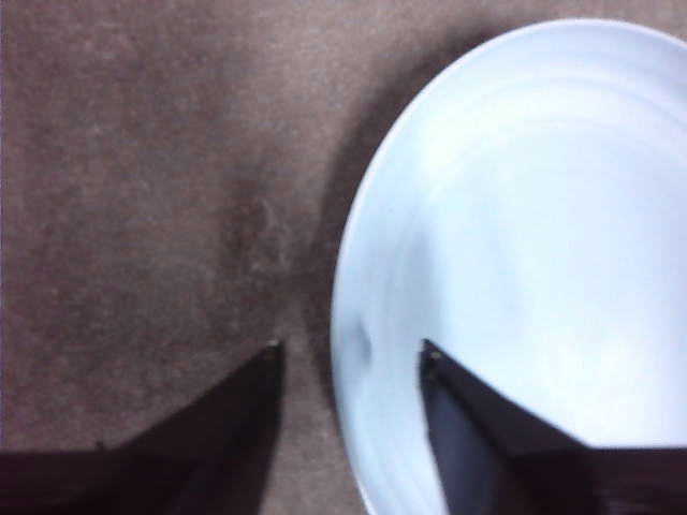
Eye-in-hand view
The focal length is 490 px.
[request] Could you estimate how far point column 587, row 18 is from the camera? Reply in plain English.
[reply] Point column 587, row 18 lies at roughly 20.5 centimeters from the camera.
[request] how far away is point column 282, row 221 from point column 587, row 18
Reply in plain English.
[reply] In the real scene, point column 587, row 18 and point column 282, row 221 are separated by 15.7 centimeters, point to point.
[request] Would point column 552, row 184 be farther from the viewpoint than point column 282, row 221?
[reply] yes
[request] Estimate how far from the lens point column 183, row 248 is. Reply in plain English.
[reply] Seen from the camera, point column 183, row 248 lies at a depth of 14.8 centimeters.
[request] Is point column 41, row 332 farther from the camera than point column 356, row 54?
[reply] no
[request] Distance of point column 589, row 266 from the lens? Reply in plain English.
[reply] The range from the camera to point column 589, row 266 is 18.5 centimeters.
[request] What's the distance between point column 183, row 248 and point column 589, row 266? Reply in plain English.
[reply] Point column 183, row 248 and point column 589, row 266 are 14.6 centimeters apart.
